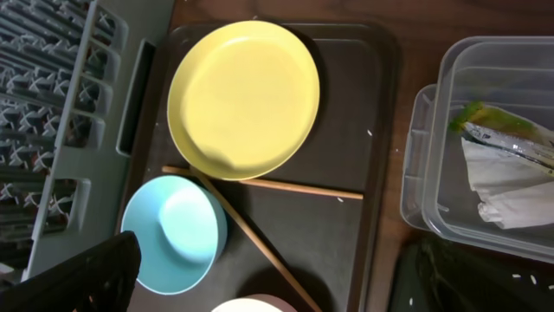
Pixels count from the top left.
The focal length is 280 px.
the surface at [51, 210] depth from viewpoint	28.9 cm.
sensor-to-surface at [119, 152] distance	35.3 cm.
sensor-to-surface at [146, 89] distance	37.4 cm.
